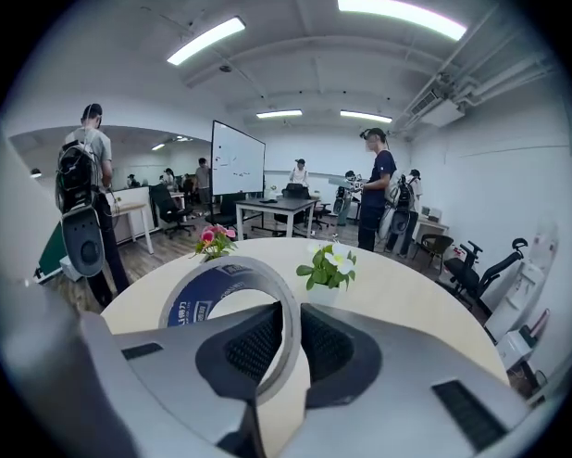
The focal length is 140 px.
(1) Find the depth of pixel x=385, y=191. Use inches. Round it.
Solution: 51 in or so.
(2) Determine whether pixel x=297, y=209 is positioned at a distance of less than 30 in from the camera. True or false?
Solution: false
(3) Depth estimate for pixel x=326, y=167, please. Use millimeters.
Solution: It's about 4453 mm away.
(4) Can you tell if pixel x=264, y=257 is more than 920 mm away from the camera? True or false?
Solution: false
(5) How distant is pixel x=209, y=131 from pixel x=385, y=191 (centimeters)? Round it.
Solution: I get 453 cm.
